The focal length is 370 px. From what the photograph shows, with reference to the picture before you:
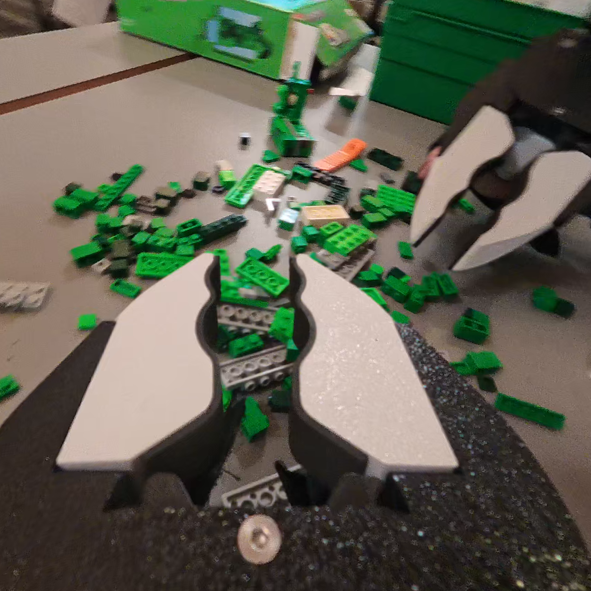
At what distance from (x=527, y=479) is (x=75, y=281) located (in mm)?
214

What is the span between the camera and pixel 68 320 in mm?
181

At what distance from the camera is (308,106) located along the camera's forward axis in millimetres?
443

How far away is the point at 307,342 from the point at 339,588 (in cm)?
5.6

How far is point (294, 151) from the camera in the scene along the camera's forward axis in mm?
344

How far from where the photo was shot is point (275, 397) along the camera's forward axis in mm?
173

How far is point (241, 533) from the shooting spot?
0.168ft

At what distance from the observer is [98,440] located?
0.063m

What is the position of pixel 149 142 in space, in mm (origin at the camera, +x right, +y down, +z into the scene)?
(-134, -138, 315)

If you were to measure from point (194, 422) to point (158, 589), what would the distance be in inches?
1.06

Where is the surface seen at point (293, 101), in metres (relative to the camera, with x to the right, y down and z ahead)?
(-0.005, -0.194, 0.362)

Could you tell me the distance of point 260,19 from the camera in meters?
0.436

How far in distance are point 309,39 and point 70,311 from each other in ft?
1.369

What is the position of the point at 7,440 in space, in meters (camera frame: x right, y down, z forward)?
(-0.052, 0.026, 0.061)

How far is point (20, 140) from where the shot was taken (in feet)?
0.903

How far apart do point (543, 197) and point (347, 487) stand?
0.224 m

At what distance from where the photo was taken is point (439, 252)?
0.961 ft
